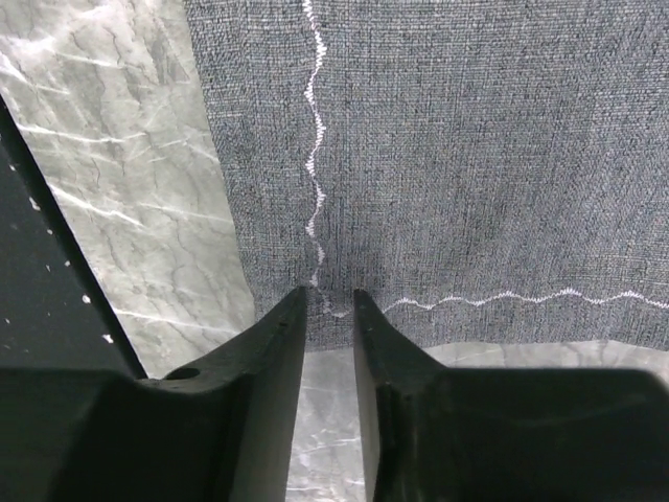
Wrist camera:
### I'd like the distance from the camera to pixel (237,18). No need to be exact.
12 cm, roughly.

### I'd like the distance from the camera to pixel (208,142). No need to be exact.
13 cm, roughly.

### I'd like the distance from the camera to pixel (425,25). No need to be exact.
12 cm, roughly.

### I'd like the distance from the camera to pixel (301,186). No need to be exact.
14 cm, roughly.

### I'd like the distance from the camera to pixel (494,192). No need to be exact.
14 cm, roughly.

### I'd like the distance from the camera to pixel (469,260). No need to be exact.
16 cm, roughly.

